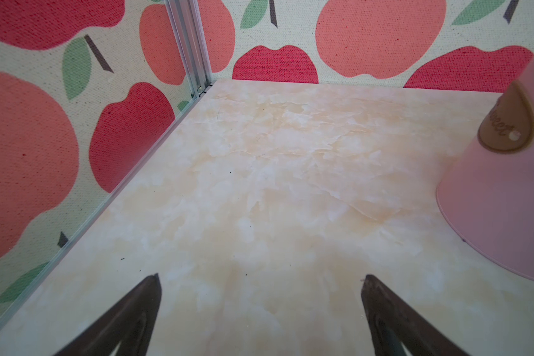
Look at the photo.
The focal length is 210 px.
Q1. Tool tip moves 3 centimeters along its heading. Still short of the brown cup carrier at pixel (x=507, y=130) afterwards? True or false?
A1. True.

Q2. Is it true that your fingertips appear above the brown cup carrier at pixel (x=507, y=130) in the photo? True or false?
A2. False.

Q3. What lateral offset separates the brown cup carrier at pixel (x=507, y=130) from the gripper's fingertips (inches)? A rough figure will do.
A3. 6 inches to the right.

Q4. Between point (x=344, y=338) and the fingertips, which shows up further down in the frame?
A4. Point (x=344, y=338).

